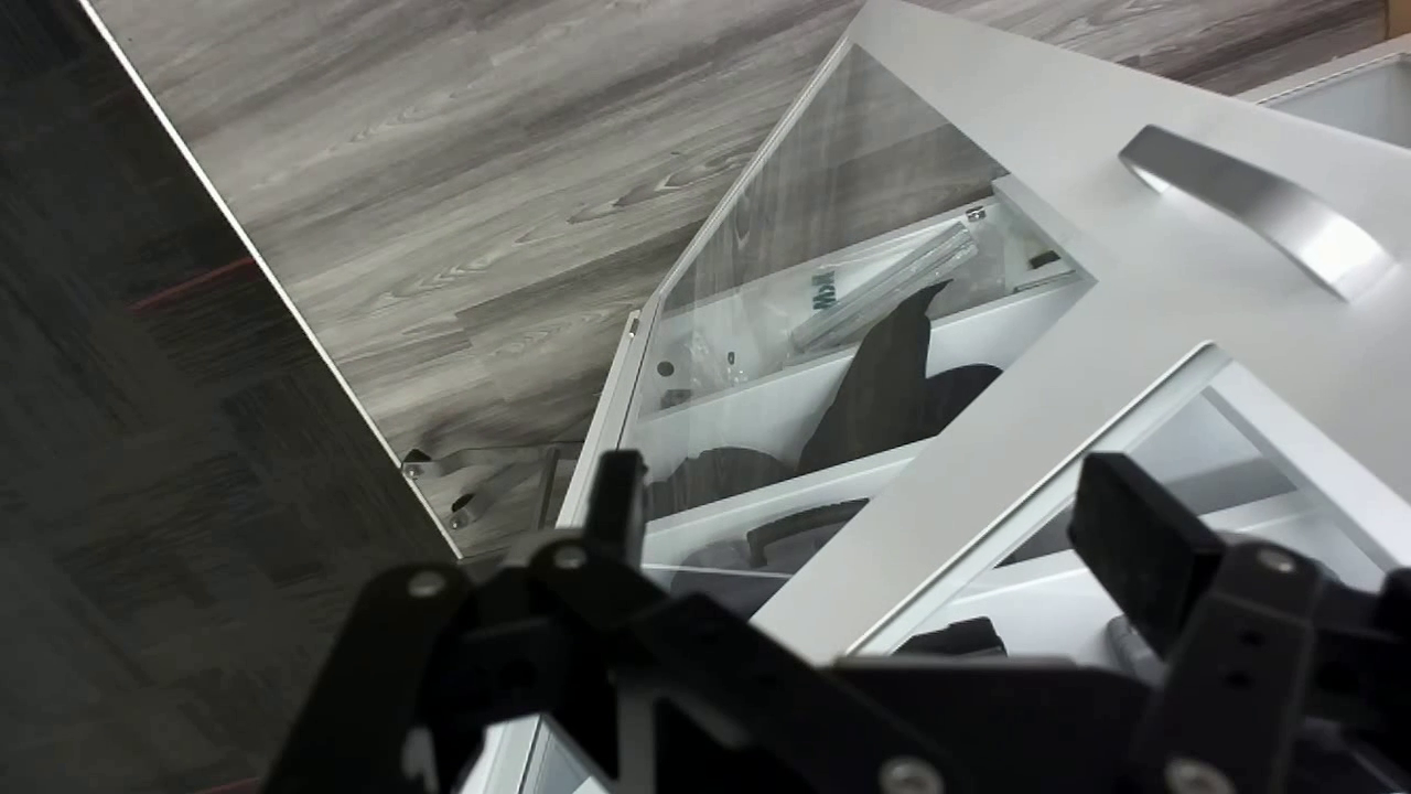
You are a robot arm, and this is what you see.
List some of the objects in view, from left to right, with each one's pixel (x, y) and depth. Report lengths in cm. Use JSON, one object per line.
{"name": "black fabric item", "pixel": [714, 474], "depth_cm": 104.8}
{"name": "black plastic part", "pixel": [758, 539], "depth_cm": 79.9}
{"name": "black fabric item", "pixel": [785, 545], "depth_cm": 80.3}
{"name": "white glass-door cabinet", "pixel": [864, 404], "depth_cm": 99.9}
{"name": "black fabric item", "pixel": [879, 405], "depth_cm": 98.8}
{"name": "clear plastic bag", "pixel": [946, 253], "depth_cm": 119.8}
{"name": "black fabric item", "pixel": [949, 393], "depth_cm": 99.4}

